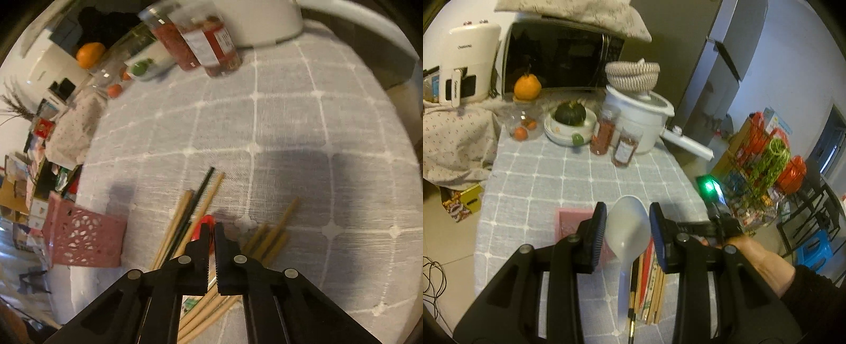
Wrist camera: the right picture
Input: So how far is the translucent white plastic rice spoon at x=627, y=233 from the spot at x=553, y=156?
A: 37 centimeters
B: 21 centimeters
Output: A: 37 centimeters
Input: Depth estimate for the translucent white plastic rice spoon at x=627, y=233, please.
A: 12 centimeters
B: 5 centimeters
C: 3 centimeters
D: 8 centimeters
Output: A: 12 centimeters
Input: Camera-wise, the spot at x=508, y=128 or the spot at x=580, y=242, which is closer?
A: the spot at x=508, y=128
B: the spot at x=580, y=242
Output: B: the spot at x=580, y=242
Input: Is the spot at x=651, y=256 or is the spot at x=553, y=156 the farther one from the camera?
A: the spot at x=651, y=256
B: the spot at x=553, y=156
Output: B: the spot at x=553, y=156
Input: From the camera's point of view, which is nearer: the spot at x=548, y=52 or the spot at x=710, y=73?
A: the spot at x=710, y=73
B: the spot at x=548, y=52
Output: B: the spot at x=548, y=52
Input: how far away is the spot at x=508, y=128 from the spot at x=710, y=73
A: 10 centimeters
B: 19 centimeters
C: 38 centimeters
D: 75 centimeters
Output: D: 75 centimeters
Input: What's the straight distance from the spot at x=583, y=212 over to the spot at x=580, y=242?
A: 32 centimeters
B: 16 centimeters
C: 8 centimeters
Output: B: 16 centimeters
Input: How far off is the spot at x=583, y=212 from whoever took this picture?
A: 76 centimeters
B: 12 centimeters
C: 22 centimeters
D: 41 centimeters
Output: C: 22 centimeters
